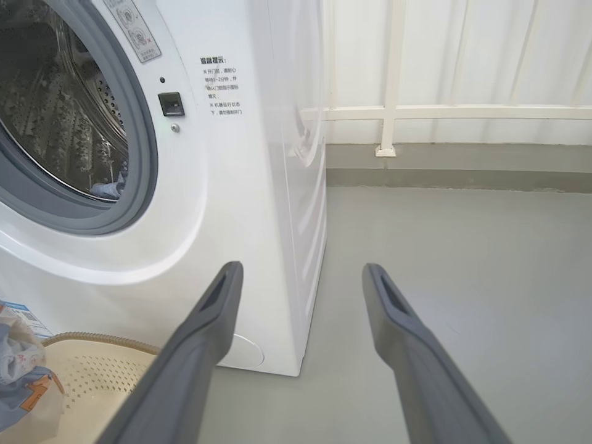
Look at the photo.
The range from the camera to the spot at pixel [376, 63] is 37.4 inches.
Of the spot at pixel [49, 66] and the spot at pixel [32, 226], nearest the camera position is the spot at pixel [32, 226].
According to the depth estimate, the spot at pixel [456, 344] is 21.2 inches from the camera.
